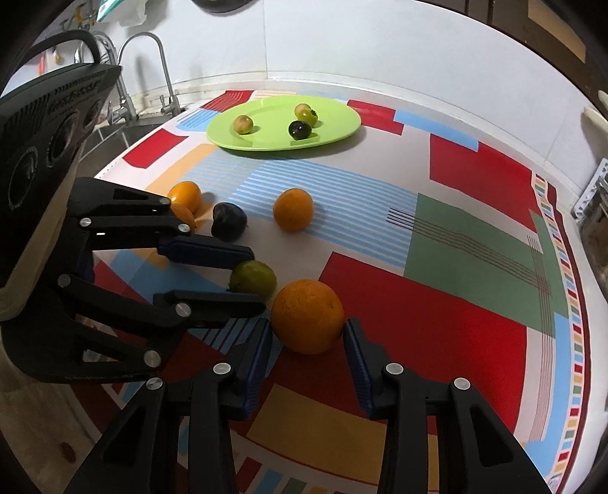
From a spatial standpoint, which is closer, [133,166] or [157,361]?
[157,361]

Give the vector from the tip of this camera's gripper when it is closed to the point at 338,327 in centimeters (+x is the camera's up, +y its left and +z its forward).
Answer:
(0.4, -1.4, -1.6)

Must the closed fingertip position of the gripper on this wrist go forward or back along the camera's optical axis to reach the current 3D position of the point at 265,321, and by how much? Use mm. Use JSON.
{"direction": "back", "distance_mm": 19}

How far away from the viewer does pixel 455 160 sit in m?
0.264

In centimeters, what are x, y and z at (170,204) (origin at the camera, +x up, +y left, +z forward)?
(3.6, 8.8, 12.8)

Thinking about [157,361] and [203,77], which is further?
[203,77]

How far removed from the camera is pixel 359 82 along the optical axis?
32.3 cm

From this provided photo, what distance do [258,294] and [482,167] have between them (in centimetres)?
35.8

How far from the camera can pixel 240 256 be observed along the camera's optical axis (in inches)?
5.54

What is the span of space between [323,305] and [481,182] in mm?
292

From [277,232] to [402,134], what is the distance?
26.6 centimetres

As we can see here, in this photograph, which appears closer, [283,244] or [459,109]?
[283,244]

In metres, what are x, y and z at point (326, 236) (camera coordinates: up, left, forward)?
(0.019, -0.014, 0.180)

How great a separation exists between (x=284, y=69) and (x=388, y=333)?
0.490 meters

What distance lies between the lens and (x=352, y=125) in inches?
10.46

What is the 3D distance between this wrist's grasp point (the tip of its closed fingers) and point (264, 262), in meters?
0.061

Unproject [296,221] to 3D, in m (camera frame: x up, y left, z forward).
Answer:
(0.028, 0.008, 0.166)

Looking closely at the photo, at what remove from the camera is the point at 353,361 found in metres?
0.091

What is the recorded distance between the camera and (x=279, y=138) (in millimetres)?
269

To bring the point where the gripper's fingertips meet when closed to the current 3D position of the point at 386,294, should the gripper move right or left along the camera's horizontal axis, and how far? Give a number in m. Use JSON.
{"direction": "right", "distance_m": 0.053}

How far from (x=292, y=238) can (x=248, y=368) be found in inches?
4.60

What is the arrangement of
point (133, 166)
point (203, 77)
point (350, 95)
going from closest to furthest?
point (133, 166) < point (350, 95) < point (203, 77)

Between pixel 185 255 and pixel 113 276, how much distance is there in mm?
111

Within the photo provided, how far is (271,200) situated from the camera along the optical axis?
0.673ft

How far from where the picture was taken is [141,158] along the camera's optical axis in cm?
27.3

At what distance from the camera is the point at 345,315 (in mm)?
144

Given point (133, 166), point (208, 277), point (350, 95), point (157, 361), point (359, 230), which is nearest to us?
point (157, 361)
